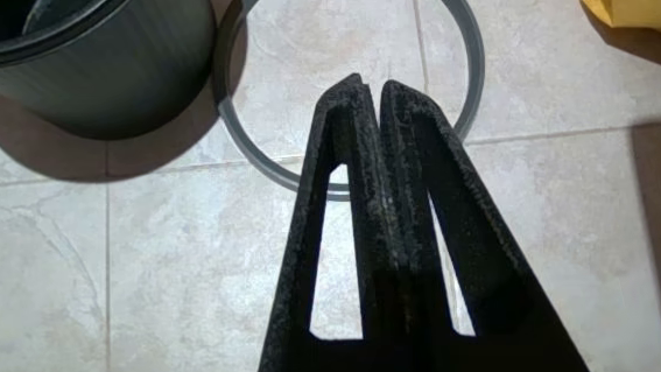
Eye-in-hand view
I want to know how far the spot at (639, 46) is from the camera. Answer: Close to 27.8 inches.
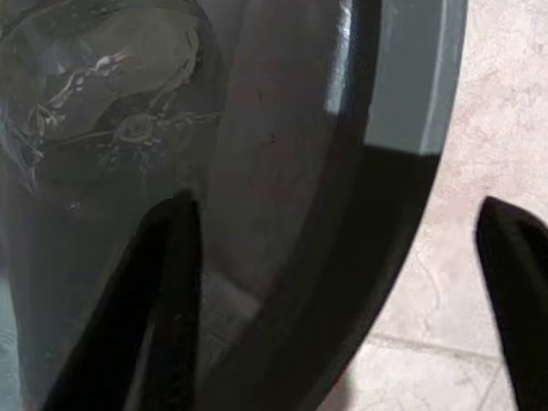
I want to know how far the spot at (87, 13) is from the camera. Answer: Close to 6.0 inches.
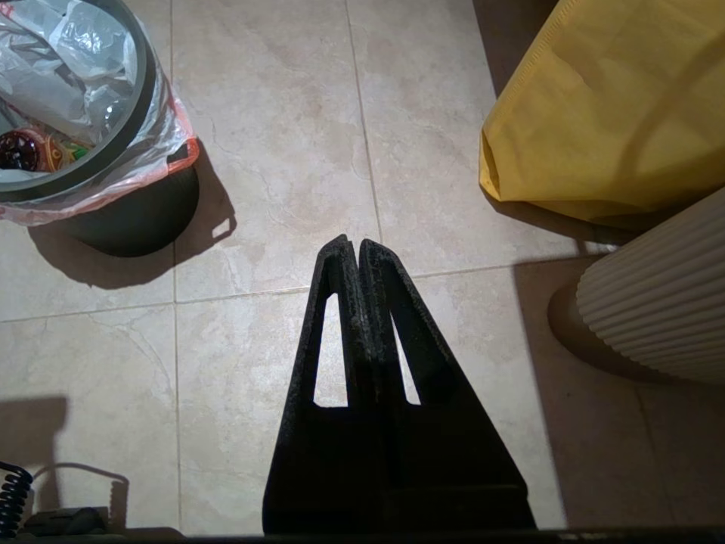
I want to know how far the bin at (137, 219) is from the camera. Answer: Close to 23.3 inches.
